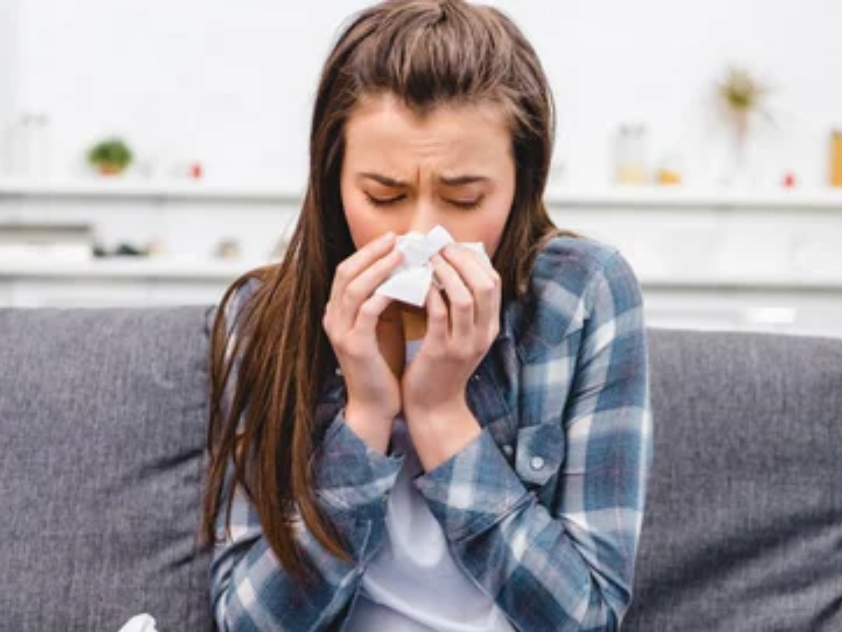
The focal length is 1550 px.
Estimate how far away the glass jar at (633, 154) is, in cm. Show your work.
Opposite edges: (630, 123), (632, 184)
Physical size ≈ 23.4 cm
Apparent size = √((632 − 630)² + (184 − 123)²) = 61 px
Depth = focal length × physical size ÷ apparent size = 1550 × 23.4 ÷ 61 = 594.6 cm
